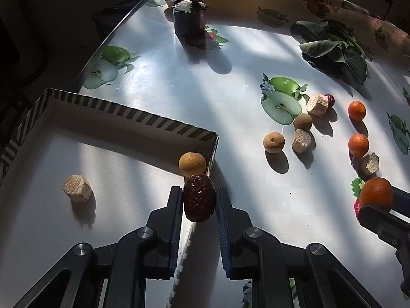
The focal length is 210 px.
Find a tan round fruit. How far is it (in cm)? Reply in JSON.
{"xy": [193, 164], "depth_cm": 19.7}
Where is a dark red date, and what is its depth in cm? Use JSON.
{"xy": [199, 198], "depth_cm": 11.4}
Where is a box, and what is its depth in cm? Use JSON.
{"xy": [132, 113], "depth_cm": 21.3}
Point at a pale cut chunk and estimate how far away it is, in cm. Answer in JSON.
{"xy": [78, 189], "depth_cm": 17.6}
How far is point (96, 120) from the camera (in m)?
0.231
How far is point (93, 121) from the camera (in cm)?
23.2
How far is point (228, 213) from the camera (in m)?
0.094
